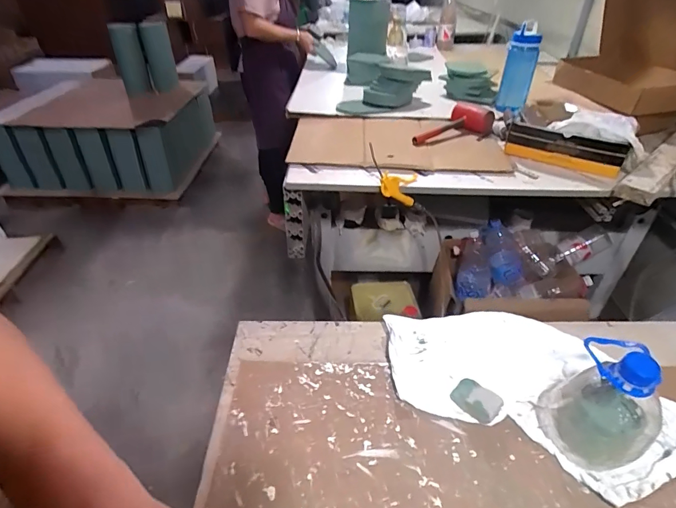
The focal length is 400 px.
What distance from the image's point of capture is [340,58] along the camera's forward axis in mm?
2525

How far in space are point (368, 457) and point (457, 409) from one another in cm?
12.7

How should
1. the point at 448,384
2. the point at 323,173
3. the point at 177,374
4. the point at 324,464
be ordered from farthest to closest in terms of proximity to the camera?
the point at 177,374 → the point at 323,173 → the point at 448,384 → the point at 324,464

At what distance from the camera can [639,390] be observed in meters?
0.382

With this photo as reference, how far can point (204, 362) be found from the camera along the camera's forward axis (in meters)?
1.897

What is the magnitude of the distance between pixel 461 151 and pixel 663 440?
0.924m

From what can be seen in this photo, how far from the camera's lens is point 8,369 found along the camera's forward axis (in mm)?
266

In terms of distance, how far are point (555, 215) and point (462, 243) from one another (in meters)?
0.354

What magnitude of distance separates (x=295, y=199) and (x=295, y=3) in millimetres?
1234

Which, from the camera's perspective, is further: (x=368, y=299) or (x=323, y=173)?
(x=368, y=299)

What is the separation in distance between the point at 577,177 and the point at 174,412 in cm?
150.8

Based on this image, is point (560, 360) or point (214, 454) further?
point (560, 360)

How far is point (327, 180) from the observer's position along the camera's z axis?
42.84 inches

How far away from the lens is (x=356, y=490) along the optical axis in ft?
1.375

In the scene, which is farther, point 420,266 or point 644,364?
point 420,266

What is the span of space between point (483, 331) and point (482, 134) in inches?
36.98

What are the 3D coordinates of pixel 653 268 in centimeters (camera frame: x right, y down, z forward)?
(117.2, 5.2, 148.3)

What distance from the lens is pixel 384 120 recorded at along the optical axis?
145.1cm

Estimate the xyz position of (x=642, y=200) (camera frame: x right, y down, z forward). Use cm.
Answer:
(74.8, -13.1, 98.0)

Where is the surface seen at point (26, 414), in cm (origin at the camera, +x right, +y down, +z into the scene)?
(-19.8, 10.2, 25.4)

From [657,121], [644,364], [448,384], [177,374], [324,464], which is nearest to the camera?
[644,364]

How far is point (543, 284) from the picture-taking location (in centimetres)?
132.4

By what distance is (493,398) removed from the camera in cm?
47.7
